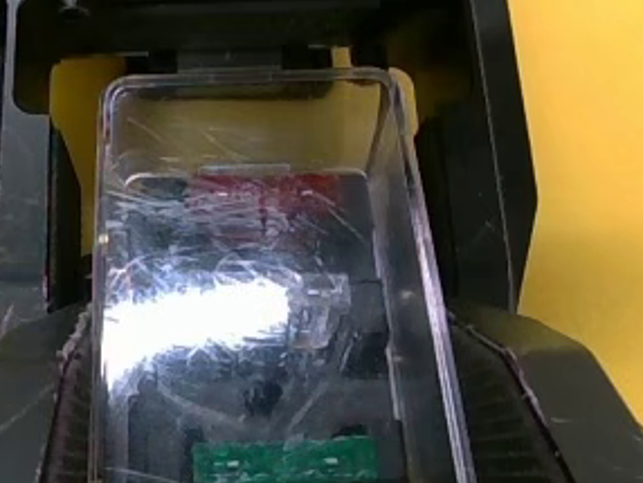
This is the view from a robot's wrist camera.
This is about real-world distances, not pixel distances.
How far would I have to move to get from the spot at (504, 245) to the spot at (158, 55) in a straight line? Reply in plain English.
Just about 5.8 centimetres.
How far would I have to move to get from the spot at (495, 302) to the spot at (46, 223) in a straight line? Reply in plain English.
Just about 5.7 centimetres.
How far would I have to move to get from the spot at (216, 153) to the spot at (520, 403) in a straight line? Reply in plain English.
Just about 4.5 centimetres.
